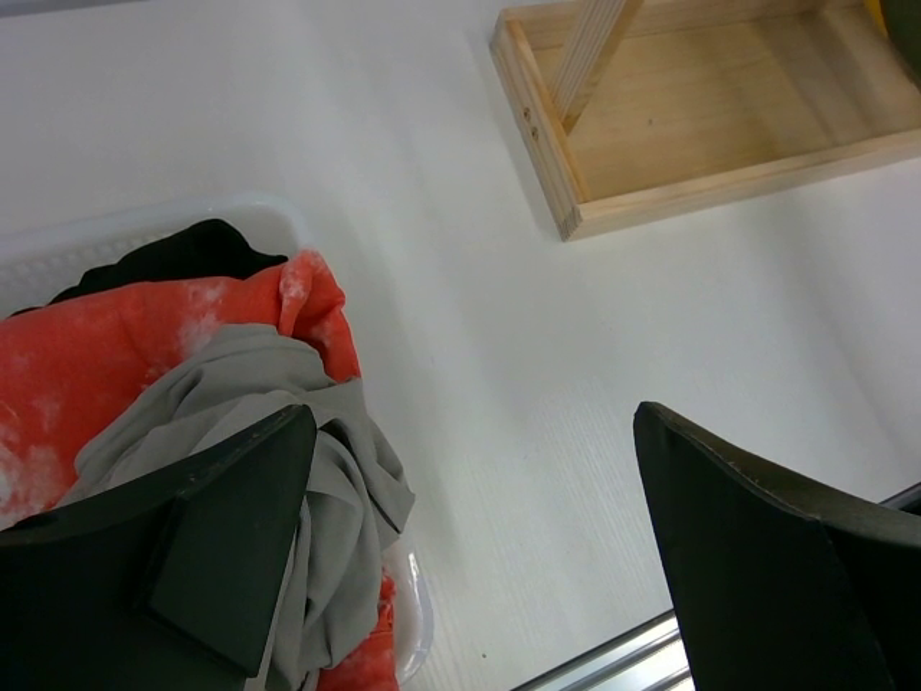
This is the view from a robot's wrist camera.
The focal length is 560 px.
<question>Fingertips to the cloth at <251, 373>: how far (cm)?</question>
<answer>Looks like 17.1 centimetres.</answer>
<question>Operator check: the red-orange garment at <366, 670> left or right of TCP?</question>
<answer>Going by the photo, left.</answer>
<question>In this picture, how far from the camera is the red-orange garment at <366, 670> (cm)?</question>
<answer>The red-orange garment at <366, 670> sits about 31.6 centimetres away.</answer>
